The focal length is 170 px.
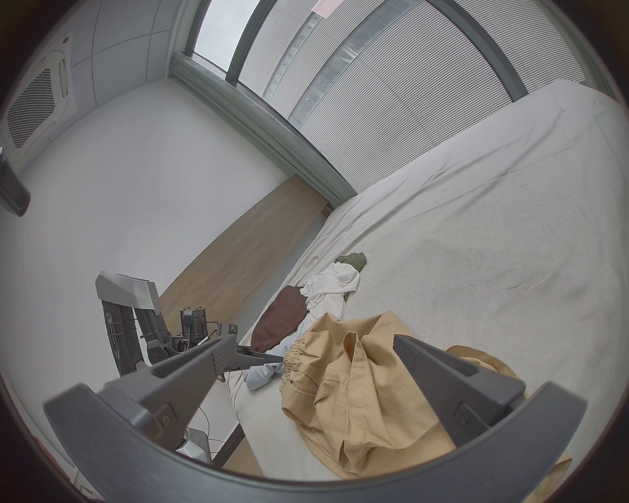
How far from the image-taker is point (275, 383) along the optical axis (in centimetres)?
38.9

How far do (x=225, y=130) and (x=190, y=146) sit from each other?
1.240ft

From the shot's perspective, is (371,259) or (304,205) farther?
(304,205)

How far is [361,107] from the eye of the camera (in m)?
0.911

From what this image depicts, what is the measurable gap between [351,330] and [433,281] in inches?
7.16

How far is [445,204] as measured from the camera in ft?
1.268

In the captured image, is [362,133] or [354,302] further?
[362,133]

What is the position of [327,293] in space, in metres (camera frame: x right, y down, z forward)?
(0.037, 0.115, 0.469)

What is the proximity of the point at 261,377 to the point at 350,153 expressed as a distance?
1.422 metres

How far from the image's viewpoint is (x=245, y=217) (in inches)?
41.90

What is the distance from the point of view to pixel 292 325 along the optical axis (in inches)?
19.73

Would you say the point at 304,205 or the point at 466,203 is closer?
the point at 466,203

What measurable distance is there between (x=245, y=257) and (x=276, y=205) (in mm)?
458

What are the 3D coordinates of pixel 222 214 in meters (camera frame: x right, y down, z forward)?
(-0.611, -0.253, 1.035)

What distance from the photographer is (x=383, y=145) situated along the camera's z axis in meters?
1.012

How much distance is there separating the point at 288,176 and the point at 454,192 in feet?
4.440

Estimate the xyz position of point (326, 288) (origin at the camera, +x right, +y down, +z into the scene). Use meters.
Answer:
(0.035, 0.103, 0.485)

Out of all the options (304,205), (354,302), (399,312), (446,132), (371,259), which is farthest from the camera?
(304,205)

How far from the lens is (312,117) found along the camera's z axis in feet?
3.656

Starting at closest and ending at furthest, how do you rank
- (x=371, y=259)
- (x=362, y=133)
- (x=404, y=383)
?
(x=404, y=383), (x=371, y=259), (x=362, y=133)

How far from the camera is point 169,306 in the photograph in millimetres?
696

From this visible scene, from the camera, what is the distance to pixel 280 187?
4.203ft

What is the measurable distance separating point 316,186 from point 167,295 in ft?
4.299
